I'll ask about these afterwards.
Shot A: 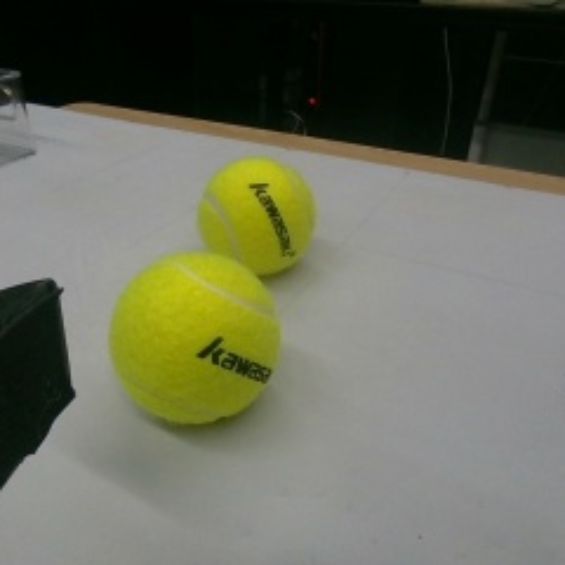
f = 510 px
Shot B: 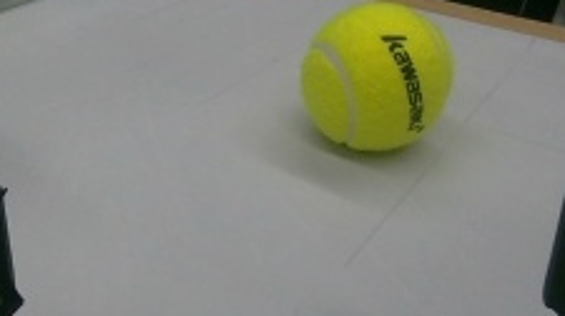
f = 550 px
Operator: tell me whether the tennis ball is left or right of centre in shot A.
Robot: left
